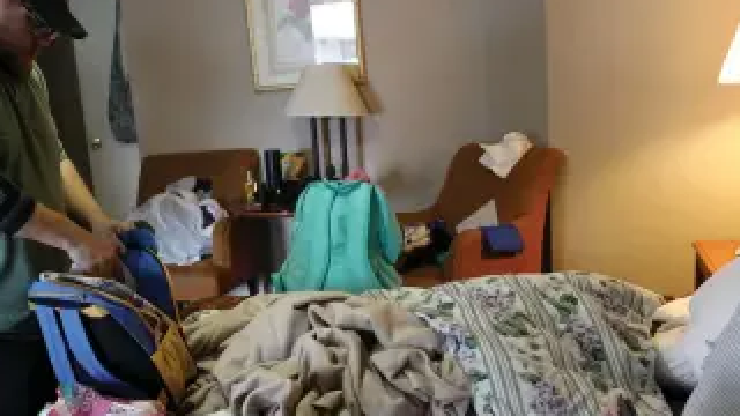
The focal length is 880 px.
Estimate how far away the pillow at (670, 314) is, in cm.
183.9
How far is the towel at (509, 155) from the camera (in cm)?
317.2
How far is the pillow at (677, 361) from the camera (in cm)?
164.1
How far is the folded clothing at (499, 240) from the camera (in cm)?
284.6
